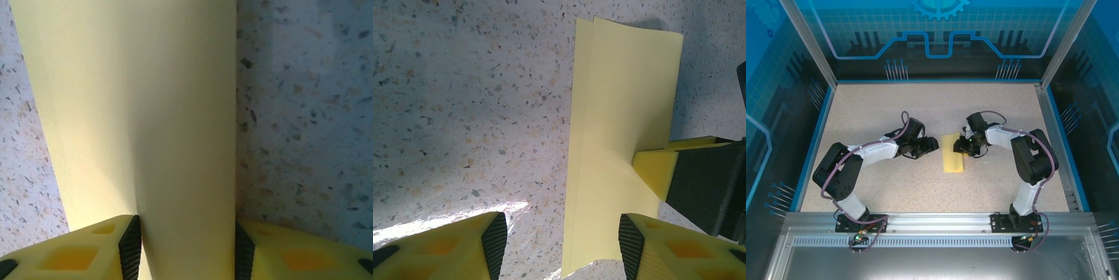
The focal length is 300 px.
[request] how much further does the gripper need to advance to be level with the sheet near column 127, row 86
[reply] I'd say 0.011 m.
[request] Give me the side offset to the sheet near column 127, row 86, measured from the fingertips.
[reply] That's 0.017 m left.
